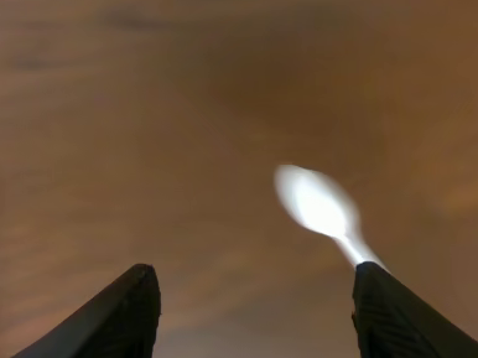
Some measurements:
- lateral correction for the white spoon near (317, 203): 53 mm to the right
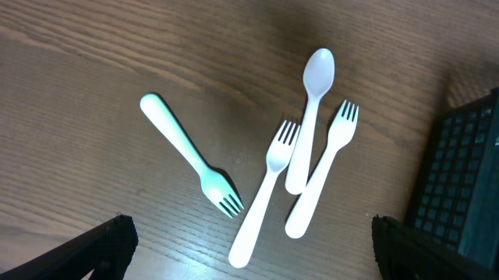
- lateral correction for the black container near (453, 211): 173 mm to the right
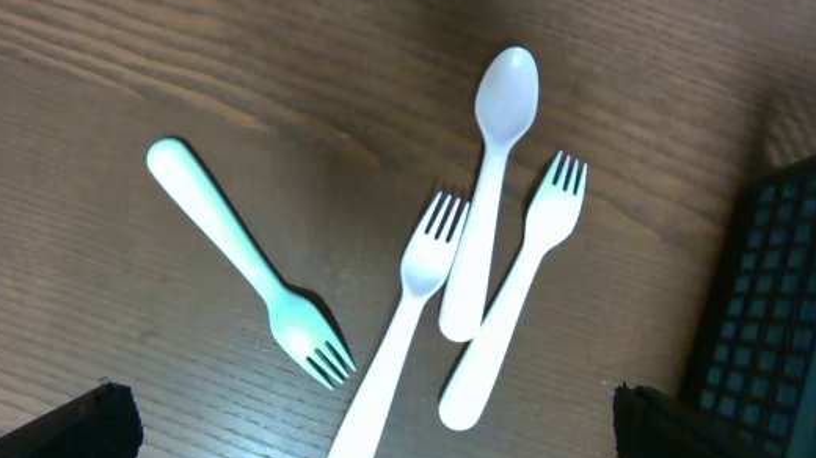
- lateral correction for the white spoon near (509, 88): 74 mm to the right
